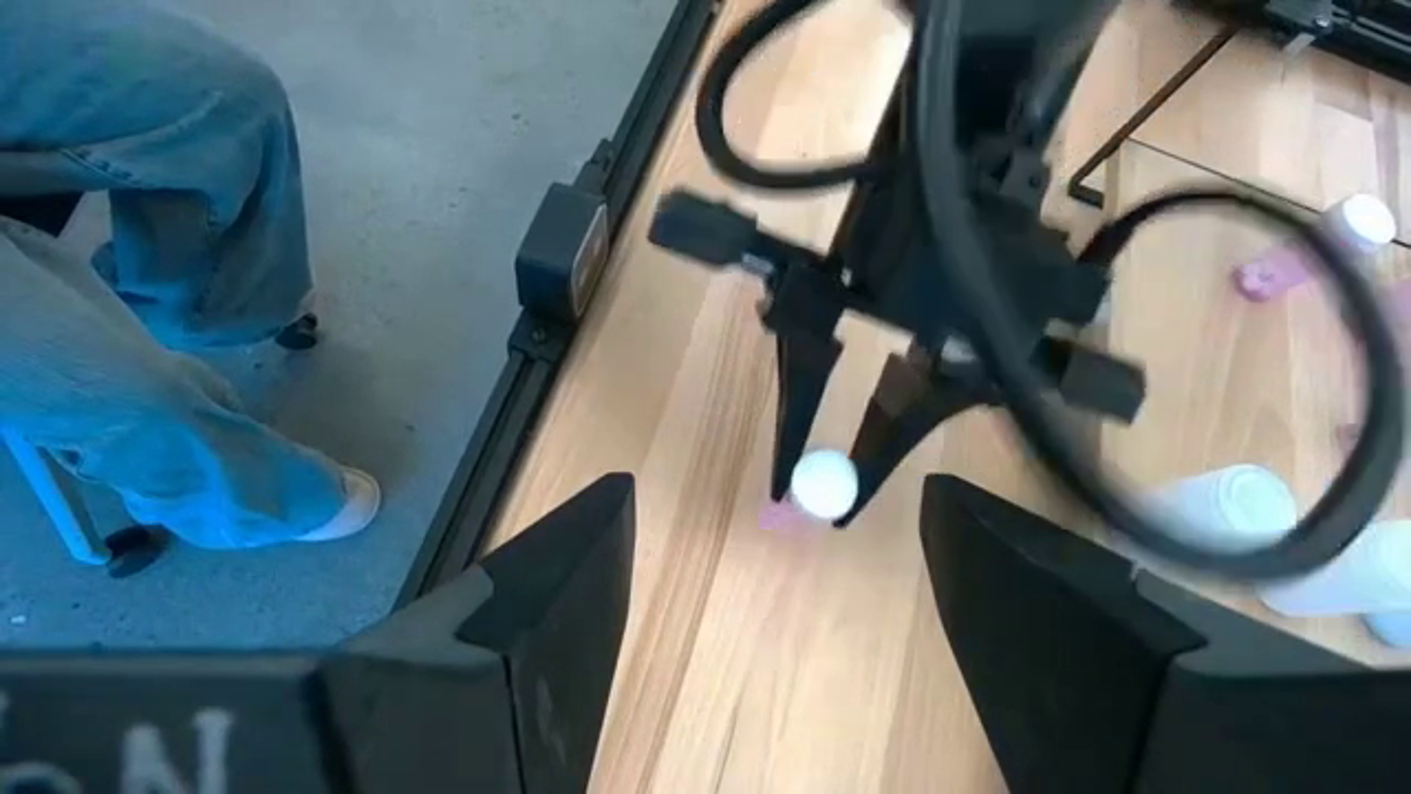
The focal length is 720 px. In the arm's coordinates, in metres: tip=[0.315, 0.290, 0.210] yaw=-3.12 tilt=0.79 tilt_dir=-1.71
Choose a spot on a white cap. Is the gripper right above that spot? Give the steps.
White cap: at (825, 473)
Spot straight below the gripper: (645, 647)
Error right in the picture ≈ 0.060 m
Error up in the picture ≈ 0.058 m
Picture right, in the arm's axes = (cos(yaw), sin(yaw)) = (cos(-3.12), sin(-3.12)) = (-1.000, -0.022)
Picture up, in the arm's axes = (-sin(yaw), cos(yaw)) = (0.022, -1.000)
Move = error right × picture right + error up × picture up = 0.060 × (-1.000, -0.022) + 0.058 × (0.022, -1.000) = (-0.059, -0.059) m
Target = tip + move = (0.315, 0.290) + (-0.059, -0.059) = (0.256, 0.231) m
Distance to move = √((-0.059)² + (-0.059)²) = 0.083 m
Lined up (within 0.02 m)? 0.083 ≥ 0.02, so no
